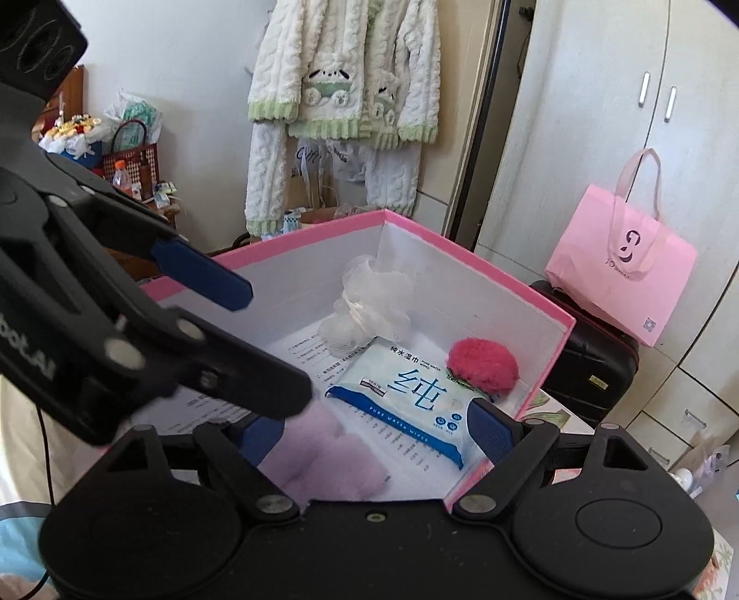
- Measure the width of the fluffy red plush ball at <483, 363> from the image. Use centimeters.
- I'd say 4.0 cm.
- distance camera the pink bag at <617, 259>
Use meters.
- About 0.612 m from the camera.
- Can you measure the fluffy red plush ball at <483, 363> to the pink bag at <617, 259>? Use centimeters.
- About 59.0 cm apart.
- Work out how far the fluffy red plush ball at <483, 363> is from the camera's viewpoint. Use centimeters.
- Roughly 26.9 cm from the viewpoint.
